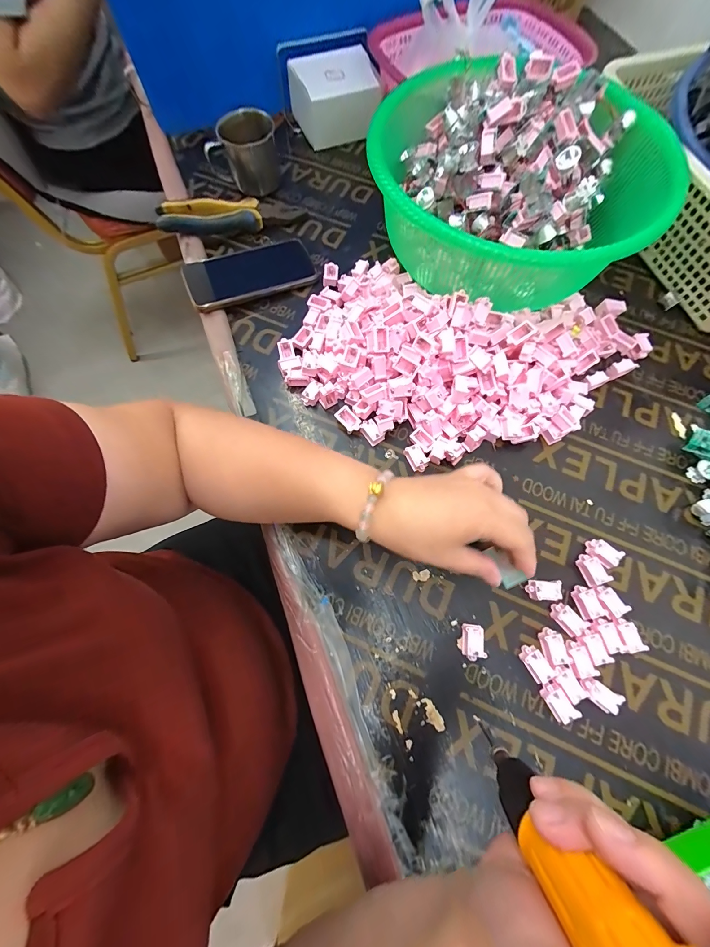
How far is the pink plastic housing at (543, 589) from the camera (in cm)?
32.1
